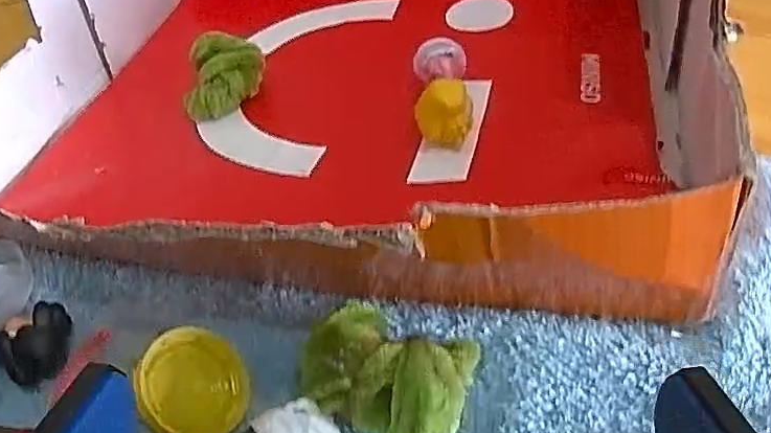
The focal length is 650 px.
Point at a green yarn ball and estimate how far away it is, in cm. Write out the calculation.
Position in the image: (222, 74)
Endpoints: (220, 119), (229, 34)
Size in the image = √((229 - 220)² + (119 - 34)²) = 85 px
Actual size ≈ 3.6 cm
Depth = focal length × actual size / size in the image = 650 × 3.6 / 85 = 27.5 cm
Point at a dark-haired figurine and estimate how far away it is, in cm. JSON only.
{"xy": [16, 344], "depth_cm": 17.3}
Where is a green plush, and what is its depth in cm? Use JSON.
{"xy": [392, 375], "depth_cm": 14.1}
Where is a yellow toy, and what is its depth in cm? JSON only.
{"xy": [441, 111], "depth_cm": 21.9}
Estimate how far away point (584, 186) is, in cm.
19.9
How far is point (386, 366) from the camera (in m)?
0.141
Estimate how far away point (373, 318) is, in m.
0.158
